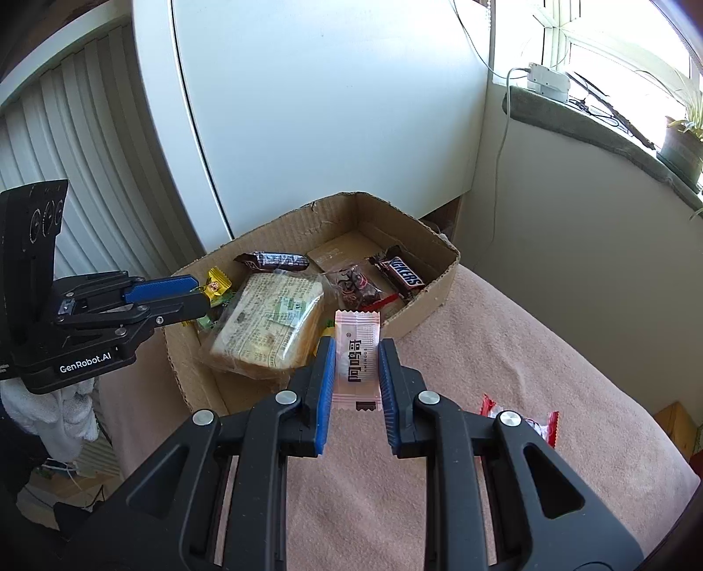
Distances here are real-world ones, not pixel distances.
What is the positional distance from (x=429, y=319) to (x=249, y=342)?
170mm

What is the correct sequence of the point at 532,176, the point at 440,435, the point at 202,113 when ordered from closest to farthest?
the point at 440,435
the point at 202,113
the point at 532,176

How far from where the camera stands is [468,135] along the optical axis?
0.529 meters

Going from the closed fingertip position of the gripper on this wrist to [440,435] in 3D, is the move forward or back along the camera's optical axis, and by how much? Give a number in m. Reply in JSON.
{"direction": "back", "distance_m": 0.068}

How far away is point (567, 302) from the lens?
1.760 ft

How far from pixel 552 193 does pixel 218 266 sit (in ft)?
2.150

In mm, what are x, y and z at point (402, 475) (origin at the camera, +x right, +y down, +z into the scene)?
(38, 150, 162)

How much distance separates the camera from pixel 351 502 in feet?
0.484

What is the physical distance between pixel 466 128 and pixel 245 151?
49.1cm

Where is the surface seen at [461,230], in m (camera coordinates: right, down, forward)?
(0.327, -0.141, 0.762)

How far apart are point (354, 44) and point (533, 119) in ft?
1.411

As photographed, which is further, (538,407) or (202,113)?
(202,113)

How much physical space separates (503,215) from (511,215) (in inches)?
0.93

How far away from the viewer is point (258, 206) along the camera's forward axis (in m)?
0.324

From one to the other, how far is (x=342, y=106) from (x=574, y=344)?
31.24 inches

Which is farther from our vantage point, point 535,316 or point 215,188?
point 535,316

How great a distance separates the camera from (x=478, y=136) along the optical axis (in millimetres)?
556

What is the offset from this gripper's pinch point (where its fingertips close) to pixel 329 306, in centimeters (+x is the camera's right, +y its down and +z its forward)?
(-2.3, -0.9, 11.8)

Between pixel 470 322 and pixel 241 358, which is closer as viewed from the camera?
pixel 241 358

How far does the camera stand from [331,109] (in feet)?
0.998

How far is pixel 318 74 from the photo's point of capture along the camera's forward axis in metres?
0.261

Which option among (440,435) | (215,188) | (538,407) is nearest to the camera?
(440,435)

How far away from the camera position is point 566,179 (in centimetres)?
42.5

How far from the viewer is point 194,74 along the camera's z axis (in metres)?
0.175

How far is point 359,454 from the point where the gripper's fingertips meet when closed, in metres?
0.111

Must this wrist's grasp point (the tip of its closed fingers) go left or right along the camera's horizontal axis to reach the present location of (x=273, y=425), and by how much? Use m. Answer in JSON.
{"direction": "left", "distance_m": 0.023}

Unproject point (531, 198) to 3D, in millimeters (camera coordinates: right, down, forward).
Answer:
(424, -187, 520)
